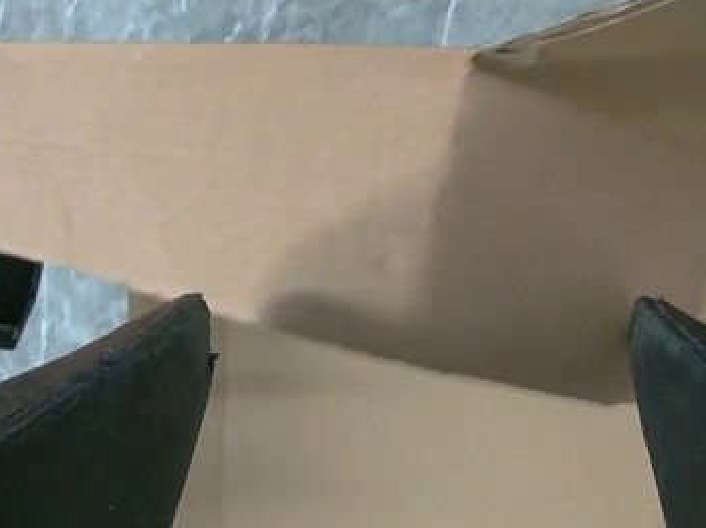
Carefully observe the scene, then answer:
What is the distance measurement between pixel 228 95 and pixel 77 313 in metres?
0.411

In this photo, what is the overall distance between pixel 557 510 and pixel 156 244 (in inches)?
9.25

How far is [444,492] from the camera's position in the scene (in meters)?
0.384

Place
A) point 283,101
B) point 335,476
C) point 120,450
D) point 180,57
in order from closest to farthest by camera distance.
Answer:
point 120,450 < point 283,101 < point 180,57 < point 335,476

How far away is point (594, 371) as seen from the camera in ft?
0.509

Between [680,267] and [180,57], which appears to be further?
[180,57]

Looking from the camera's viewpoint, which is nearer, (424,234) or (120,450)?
(120,450)

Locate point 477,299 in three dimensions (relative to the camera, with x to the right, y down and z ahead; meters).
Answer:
(0.024, 0.007, 0.151)

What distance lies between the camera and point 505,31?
333mm

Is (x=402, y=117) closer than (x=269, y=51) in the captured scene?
Yes

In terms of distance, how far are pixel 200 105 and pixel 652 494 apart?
0.244m

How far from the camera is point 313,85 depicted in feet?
0.549

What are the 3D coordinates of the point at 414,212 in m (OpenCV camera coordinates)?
(0.012, -0.010, 0.152)

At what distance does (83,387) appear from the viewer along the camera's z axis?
105 mm

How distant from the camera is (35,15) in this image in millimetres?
547

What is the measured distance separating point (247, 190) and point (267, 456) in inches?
12.12

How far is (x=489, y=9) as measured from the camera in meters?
0.337

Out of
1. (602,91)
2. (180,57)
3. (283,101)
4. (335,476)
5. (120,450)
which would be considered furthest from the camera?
(335,476)

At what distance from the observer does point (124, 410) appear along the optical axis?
117 mm

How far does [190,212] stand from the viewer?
0.614 feet

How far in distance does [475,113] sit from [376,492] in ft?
0.984

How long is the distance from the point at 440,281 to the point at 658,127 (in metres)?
0.057

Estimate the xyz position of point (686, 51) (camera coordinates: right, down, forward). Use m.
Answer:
(0.059, -0.038, 0.134)
